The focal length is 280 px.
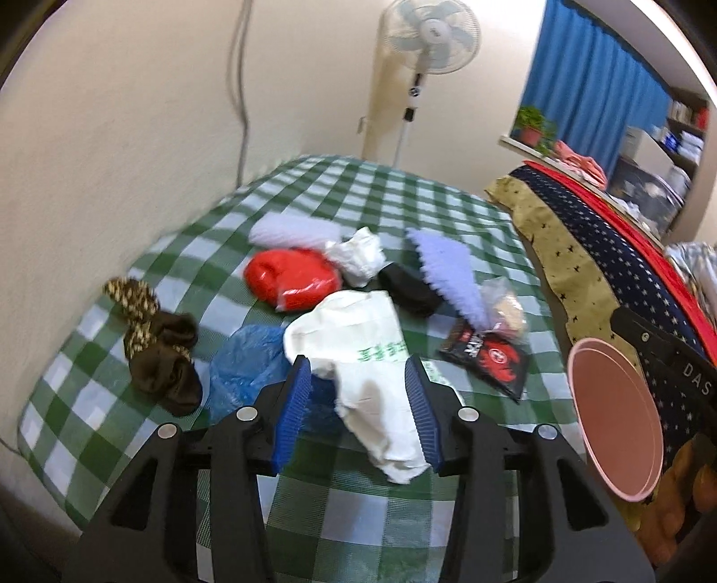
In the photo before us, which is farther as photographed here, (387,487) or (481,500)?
(387,487)

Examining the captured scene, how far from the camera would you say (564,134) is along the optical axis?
1.490 metres

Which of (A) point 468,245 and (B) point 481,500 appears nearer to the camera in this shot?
(B) point 481,500

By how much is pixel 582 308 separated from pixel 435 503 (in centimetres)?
53.3

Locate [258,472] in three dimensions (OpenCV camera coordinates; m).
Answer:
(-0.028, 0.050, 0.062)

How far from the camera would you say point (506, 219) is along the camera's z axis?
1.597ft

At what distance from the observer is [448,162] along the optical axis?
1.397m

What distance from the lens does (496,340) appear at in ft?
0.764

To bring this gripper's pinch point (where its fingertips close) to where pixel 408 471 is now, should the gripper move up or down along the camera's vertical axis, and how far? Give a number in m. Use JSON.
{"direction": "down", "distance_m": 0.065}

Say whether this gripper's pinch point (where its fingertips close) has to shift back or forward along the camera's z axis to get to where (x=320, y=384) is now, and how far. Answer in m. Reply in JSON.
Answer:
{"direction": "forward", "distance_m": 0.027}

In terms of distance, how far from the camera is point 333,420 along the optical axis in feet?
0.501

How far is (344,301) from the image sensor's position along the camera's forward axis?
187 millimetres

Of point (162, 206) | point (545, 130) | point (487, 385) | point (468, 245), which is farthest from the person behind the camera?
point (545, 130)

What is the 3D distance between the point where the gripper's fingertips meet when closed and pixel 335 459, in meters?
0.062

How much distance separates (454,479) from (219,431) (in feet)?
0.471

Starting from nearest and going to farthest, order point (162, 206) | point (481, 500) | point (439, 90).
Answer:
point (481, 500) < point (162, 206) < point (439, 90)

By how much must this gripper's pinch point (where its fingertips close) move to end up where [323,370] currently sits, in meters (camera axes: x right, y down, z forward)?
(-0.019, 0.008, 0.018)

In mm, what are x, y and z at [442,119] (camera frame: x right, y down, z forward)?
(456, -945, 1240)

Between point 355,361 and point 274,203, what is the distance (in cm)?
25.1

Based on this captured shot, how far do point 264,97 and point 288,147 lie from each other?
173 mm

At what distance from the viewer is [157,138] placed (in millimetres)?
188

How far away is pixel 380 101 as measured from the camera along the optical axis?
49.09 inches

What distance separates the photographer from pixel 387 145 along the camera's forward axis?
1404 mm

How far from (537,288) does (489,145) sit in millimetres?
1372

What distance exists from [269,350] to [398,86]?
5.111 feet

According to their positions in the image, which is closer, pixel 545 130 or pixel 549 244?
pixel 549 244

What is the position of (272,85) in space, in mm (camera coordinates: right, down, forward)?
(-142, -342, 346)
